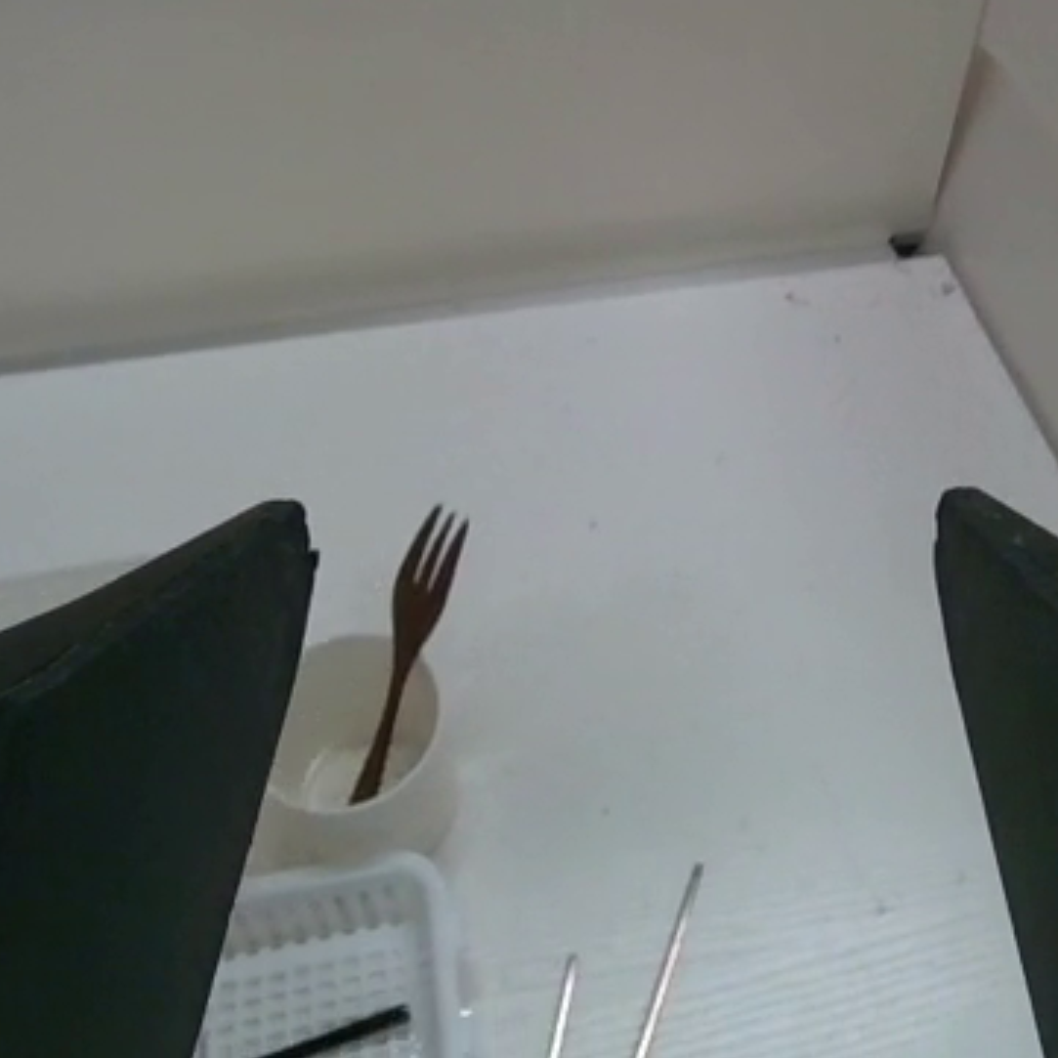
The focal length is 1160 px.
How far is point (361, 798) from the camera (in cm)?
48.2
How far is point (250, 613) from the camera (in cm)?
12.6
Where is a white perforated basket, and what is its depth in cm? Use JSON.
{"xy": [326, 948], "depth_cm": 46.4}
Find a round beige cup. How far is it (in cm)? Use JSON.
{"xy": [309, 816], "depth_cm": 42.3}
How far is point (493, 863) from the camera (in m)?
0.492
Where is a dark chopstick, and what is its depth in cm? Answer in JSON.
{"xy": [379, 1021], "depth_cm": 44.6}
